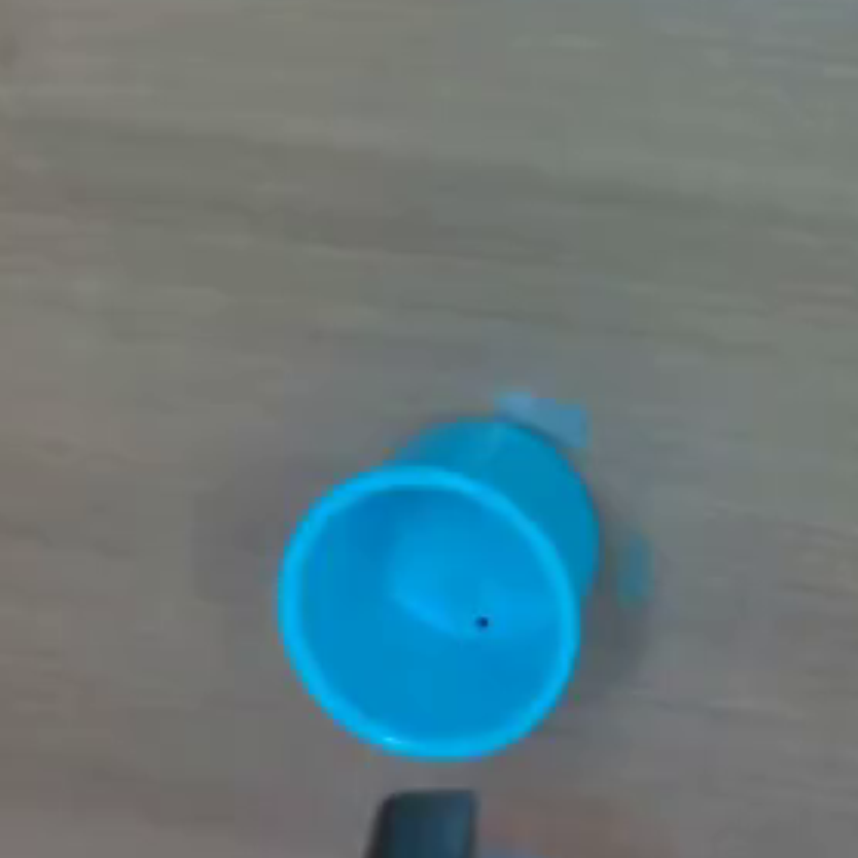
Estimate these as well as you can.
The width of the blue cup at pixel (439, 575) is 4.3 in.
